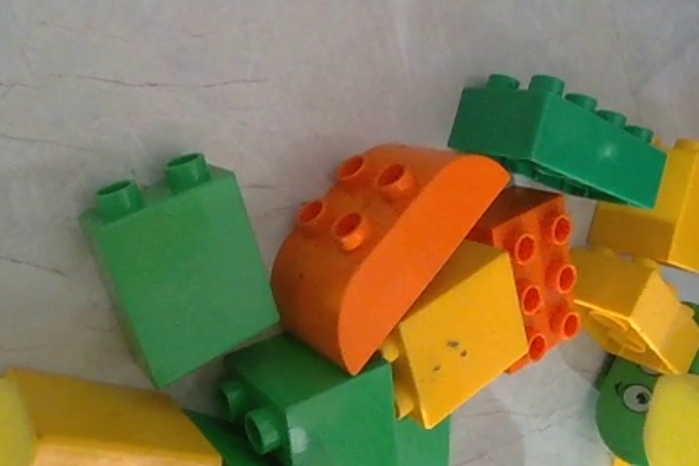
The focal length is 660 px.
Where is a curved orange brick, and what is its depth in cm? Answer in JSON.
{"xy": [383, 245], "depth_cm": 14.7}
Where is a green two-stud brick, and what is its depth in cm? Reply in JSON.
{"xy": [176, 264], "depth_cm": 13.7}
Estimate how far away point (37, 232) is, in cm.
13.6
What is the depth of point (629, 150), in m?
0.194
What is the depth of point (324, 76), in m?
0.170
